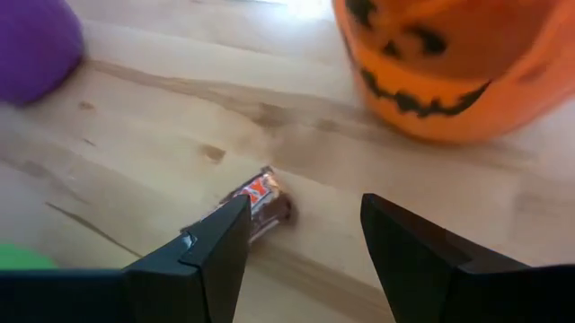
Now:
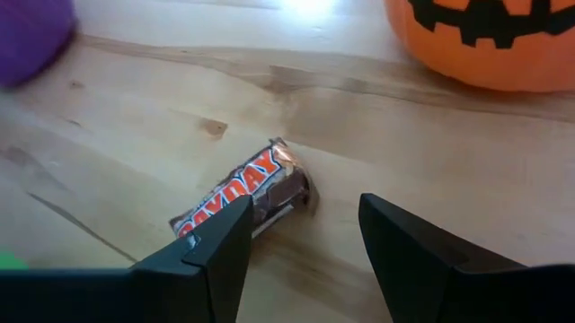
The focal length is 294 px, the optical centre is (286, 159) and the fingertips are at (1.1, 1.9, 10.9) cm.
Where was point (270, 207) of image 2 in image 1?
[262, 221]
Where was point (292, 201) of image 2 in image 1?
[278, 217]
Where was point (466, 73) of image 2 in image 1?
[404, 125]
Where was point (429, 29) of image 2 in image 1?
[376, 98]
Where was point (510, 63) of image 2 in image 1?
[429, 126]
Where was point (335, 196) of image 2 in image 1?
[313, 214]
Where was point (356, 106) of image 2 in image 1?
[329, 142]
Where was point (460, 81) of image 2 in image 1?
[402, 129]
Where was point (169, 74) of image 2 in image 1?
[173, 103]
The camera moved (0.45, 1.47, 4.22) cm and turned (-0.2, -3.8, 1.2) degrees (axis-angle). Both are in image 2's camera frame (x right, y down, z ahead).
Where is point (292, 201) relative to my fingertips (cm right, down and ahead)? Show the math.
Same point in image 1: (278, 217)
Lens distortion: small
With the camera's turn undone = (278, 217) rotated by (0.2, 3.8, -1.2) degrees = (299, 216)
Shift in y = 216 - 201 = 15 px
Pixels from centre = 216 - 159 = 57 px
Depth = (focal length * move down - pixels from centre * move ahead) / shift = (294 * 1.47 - 57 * 4.22) / 15 = (432.18 - 240.54) / 15 = 191.64 / 15 = 12.8 cm
Right of the camera = (x - centre x) * depth / focal length = (292 - 286) * 12.8 / 294 = 0.3 cm
Down from the camera = (y - centre y) * depth / focal length = (201 - 159) * 12.8 / 294 = 1.8 cm
Offset = (right, down, depth) - fingertips = (0.3, 1.8, 12.8) - (1.1, 1.9, 10.9) = (-0.8, -0.1, 1.9) cm
Would the fingertips close on that exact spot? no
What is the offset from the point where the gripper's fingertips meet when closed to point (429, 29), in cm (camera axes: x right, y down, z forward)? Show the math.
Same point in image 1: (376, 98)
Lens distortion: small
With the camera's turn undone = (376, 98) rotated by (0.2, 3.8, -1.2) degrees = (397, 93)
Shift in y = 93 - 29 = 64 px
Pixels from centre = 93 - 159 = -66 px
Depth = (focal length * move down - pixels from centre * move ahead) / shift = (294 * 1.47 - (-66) * 4.22) / 64 = (432.18 - (-278.52)) / 64 = 710.7 / 64 = 11.1 cm
Right of the camera = (x - centre x) * depth / focal length = (429 - 286) * 11.1 / 294 = 5.4 cm
Down from the camera = (y - centre y) * depth / focal length = (29 - 159) * 11.1 / 294 = -4.9 cm
Offset = (right, down, depth) - fingertips = (5.4, -4.9, 11.1) - (1.1, 1.9, 10.9) = (4.3, -6.8, 0.2) cm
Would the fingertips close on that exact spot? no
